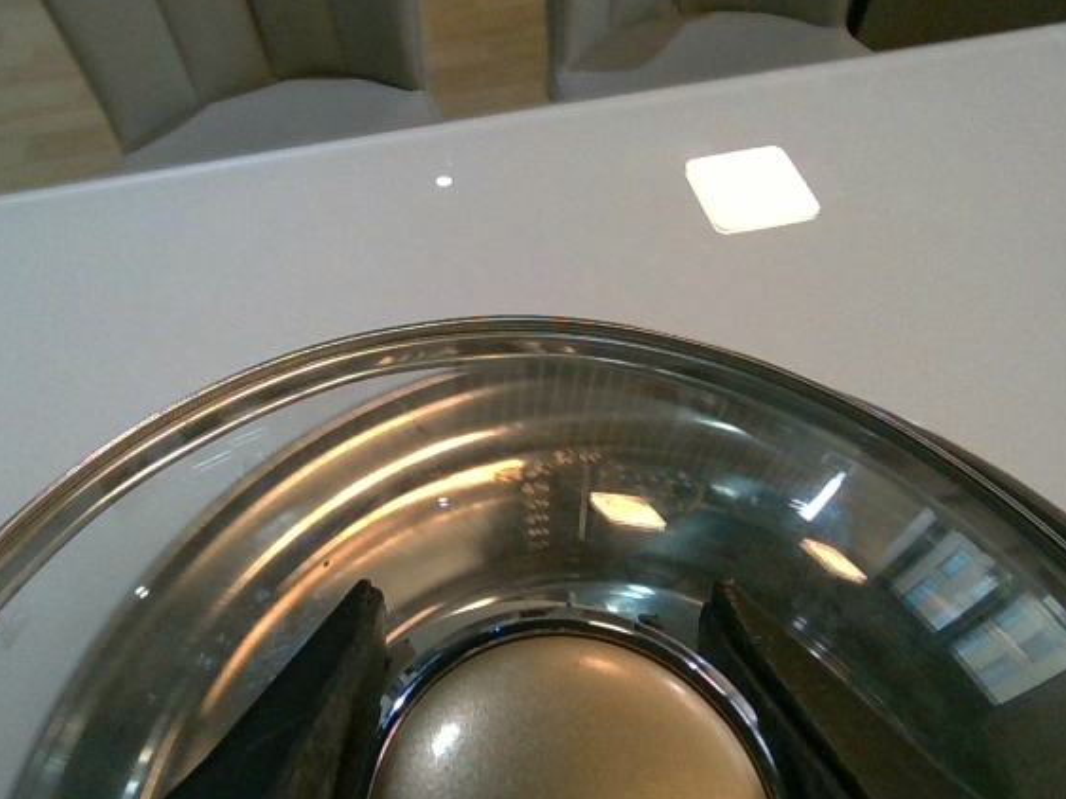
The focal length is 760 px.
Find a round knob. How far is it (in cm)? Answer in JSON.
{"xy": [572, 786], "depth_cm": 7.4}
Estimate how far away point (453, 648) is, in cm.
8.1
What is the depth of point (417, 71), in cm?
106.8
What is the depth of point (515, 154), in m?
0.491
